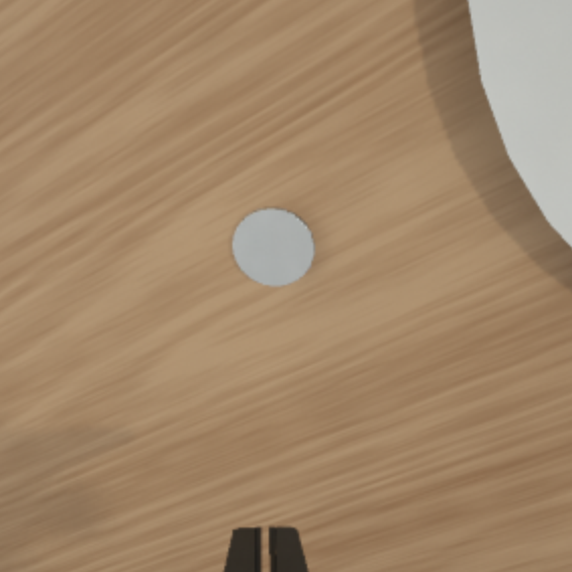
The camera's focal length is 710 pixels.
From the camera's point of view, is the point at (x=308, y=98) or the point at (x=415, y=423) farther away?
Looks like the point at (x=415, y=423).
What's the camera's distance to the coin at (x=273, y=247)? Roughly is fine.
That's 204 millimetres.
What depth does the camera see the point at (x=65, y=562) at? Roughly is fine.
The point at (x=65, y=562) sits about 272 millimetres away.
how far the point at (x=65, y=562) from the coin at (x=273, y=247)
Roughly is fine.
roughly 159 millimetres
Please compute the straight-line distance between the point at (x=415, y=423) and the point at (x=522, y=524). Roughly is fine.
Best guess: 51 millimetres.
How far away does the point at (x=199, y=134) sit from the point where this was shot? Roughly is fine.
Its depth is about 196 millimetres.
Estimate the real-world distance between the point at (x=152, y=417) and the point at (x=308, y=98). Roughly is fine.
About 118 millimetres, straight-line.
